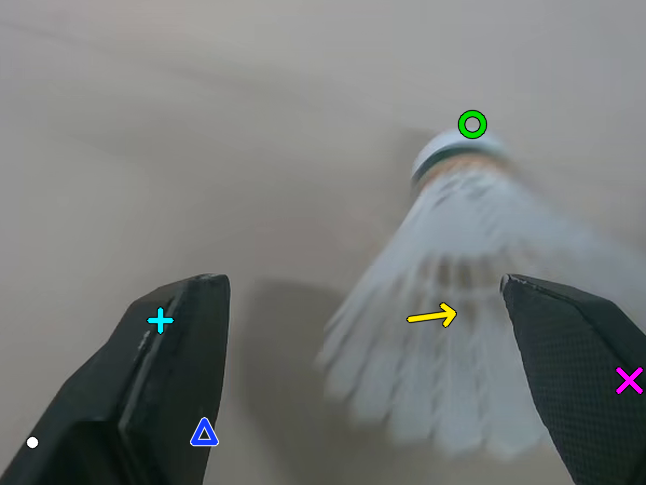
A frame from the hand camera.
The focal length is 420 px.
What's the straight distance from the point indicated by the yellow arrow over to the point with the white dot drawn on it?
9.1 cm

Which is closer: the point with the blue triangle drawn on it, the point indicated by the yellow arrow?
the point with the blue triangle drawn on it

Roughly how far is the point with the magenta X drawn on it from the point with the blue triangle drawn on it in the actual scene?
6.8 cm

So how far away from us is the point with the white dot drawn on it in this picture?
5.3 cm

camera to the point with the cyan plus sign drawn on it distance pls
6.8 cm

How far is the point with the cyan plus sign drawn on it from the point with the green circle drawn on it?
11.3 cm

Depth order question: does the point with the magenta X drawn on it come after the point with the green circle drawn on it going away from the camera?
no

